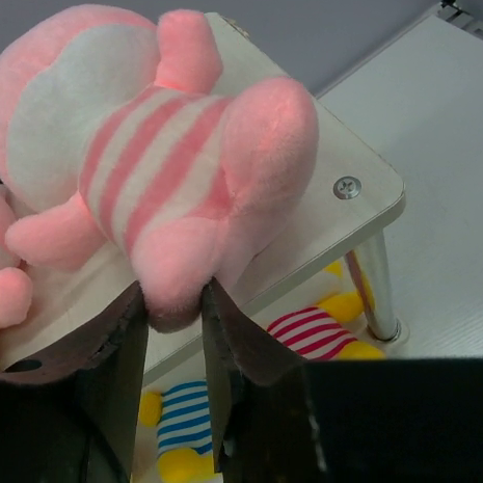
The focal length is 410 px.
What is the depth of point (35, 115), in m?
0.179
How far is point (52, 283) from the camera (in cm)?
23.9
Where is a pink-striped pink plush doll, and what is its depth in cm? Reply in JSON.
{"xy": [111, 139], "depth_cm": 16.9}
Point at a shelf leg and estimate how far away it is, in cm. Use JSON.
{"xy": [368, 260], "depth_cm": 23.2}
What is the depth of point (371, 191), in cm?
17.4
